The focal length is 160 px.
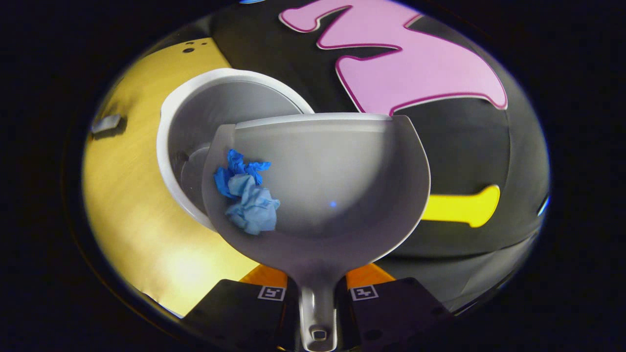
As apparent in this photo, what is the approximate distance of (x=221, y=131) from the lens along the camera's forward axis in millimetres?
142

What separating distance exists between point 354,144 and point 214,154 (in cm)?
14.3

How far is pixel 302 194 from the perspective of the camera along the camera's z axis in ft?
0.51

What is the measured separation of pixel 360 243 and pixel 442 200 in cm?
30.1

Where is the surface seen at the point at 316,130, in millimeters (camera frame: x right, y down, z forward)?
(3, -58, 154)

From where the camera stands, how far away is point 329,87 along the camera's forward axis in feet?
0.83

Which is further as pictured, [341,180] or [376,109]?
[376,109]

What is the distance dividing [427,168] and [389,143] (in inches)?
2.15

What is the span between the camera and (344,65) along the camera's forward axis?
0.20 metres

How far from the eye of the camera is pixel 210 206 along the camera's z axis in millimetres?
112

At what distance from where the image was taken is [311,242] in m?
0.14

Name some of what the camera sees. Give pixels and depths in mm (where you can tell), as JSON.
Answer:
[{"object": "trash", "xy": [248, 195]}, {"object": "dustpan", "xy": [332, 190], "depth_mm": 152}, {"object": "bin", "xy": [205, 113]}]

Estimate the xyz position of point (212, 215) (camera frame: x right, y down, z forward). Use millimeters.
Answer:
(-84, 34, 108)

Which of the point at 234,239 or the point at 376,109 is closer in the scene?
the point at 234,239

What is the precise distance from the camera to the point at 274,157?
0.520 ft

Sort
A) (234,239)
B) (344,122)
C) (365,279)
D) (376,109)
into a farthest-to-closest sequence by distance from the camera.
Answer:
(376,109), (344,122), (234,239), (365,279)

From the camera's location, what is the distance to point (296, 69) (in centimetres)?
25.1

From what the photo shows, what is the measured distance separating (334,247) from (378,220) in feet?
0.16
